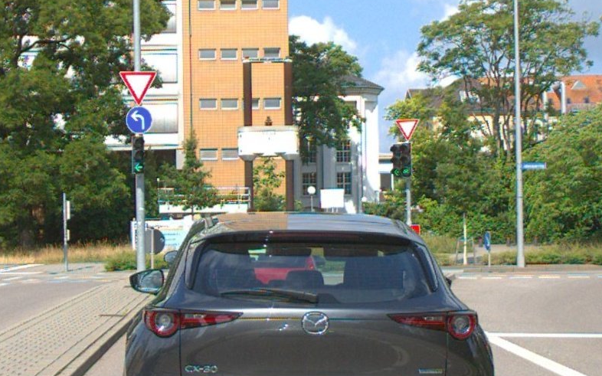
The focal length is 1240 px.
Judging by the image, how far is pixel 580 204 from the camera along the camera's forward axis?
5995cm

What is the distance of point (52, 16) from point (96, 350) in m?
54.8

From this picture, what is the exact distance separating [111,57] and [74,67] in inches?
226

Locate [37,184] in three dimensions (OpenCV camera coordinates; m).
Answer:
(-13.94, -0.19, 64.91)

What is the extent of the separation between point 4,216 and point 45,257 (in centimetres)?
299

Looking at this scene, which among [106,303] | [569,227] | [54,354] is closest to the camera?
[54,354]

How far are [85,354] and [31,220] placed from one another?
2342 inches

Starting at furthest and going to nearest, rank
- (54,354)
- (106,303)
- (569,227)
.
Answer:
(569,227) → (106,303) → (54,354)

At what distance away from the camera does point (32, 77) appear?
6434 cm

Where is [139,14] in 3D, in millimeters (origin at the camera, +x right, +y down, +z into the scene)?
(-9066, -9272, 69411)

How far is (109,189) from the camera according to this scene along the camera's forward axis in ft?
220

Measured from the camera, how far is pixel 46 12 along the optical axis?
65.5 metres

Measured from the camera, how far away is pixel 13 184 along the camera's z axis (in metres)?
64.6

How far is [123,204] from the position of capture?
7330cm

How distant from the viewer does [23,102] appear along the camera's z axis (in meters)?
64.5

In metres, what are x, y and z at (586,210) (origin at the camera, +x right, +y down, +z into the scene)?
(15.83, 1.17, 69.47)

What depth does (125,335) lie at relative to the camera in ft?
52.1

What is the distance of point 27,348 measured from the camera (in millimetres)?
13212

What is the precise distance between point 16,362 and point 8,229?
219 ft

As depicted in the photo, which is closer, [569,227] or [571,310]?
[571,310]

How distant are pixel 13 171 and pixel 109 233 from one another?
9.62 meters

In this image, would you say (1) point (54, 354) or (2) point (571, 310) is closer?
(1) point (54, 354)
